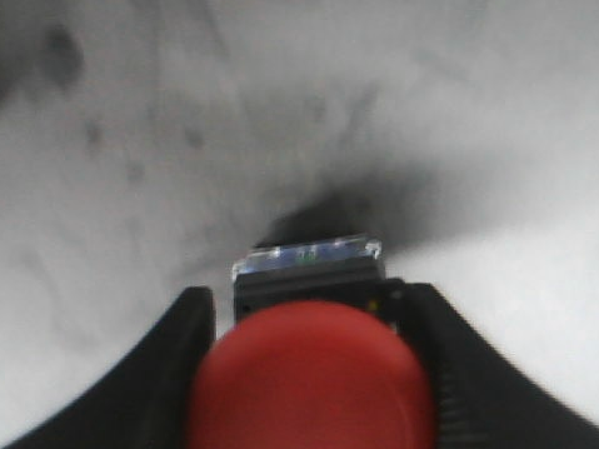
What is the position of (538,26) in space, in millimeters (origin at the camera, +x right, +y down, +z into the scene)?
(65, -54, 165)

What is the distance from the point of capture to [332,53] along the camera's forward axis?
168mm

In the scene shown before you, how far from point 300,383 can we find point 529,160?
108mm

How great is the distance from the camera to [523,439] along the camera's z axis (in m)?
0.072

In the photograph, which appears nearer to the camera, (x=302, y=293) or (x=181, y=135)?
(x=302, y=293)

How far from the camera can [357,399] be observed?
0.094m

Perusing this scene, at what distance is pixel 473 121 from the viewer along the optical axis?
17.0 cm

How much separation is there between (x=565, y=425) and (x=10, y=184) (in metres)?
0.156

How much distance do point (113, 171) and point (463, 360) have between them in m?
0.119

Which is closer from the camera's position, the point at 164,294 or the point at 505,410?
the point at 505,410

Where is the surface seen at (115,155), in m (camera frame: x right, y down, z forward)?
(-0.052, -0.019, 0.175)

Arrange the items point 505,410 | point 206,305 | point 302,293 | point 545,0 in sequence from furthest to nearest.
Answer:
1. point 545,0
2. point 302,293
3. point 206,305
4. point 505,410

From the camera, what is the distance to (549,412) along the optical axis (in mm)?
79

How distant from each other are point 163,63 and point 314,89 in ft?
0.140

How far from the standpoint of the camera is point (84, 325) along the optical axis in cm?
18.3

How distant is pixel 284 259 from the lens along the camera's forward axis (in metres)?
0.154

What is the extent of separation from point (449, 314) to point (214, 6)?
0.109 m

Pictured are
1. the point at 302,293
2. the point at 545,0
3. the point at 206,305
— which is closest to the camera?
the point at 206,305

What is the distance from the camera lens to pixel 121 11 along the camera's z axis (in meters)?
0.169

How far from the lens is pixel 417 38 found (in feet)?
0.548

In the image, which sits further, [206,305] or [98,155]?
[98,155]

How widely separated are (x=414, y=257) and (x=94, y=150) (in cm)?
9.5

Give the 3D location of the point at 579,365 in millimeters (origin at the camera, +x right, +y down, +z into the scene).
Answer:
(79, 40, 180)
